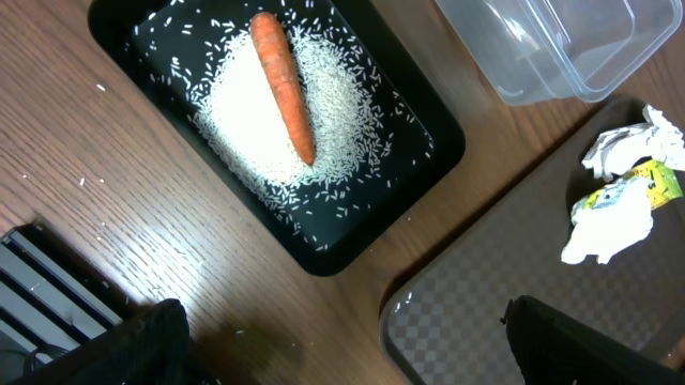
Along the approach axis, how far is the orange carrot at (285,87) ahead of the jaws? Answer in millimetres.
Around 226 mm forward.
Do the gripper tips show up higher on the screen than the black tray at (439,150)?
No.
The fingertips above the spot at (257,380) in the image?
Yes.
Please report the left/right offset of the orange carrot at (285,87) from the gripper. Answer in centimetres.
Maybe 5.0 cm to the left.
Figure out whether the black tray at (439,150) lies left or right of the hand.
Should be right.
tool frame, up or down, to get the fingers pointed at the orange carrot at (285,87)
Move up.
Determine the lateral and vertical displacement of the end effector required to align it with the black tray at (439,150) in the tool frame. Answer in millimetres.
Move the gripper 93 mm to the right and 41 mm down.
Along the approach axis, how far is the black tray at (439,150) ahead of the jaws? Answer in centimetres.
25.7 cm more.
